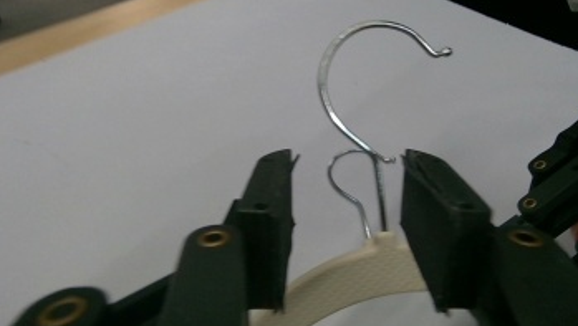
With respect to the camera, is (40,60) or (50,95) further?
(40,60)

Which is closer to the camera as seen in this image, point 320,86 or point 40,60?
point 320,86

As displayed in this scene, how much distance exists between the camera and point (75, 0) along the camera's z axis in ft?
5.427

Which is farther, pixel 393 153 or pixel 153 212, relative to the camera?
pixel 393 153

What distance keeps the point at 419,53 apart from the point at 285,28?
0.141 m

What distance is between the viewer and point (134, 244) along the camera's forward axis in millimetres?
223

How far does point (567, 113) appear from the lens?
0.961ft

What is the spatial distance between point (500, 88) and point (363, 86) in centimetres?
12.7

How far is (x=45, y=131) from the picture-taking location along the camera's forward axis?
0.284 metres

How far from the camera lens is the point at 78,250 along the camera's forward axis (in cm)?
22.0

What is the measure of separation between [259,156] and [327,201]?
6.2 cm

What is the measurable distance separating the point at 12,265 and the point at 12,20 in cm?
177.2

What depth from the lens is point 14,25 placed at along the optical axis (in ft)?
4.978

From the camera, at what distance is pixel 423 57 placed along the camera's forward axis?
0.348 m

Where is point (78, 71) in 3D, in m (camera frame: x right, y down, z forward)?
(-0.187, -0.081, 0.330)

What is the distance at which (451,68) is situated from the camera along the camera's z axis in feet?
1.101

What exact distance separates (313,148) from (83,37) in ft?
0.991

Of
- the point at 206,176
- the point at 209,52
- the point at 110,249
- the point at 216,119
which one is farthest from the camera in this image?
the point at 209,52

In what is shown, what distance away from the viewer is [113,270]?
0.212 m

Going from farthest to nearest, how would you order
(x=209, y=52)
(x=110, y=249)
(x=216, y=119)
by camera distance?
(x=209, y=52), (x=216, y=119), (x=110, y=249)

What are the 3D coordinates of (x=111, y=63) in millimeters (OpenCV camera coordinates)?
(-162, -92, 339)

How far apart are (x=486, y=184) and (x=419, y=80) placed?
121 millimetres

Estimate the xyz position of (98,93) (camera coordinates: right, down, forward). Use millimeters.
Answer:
(-160, -59, 312)
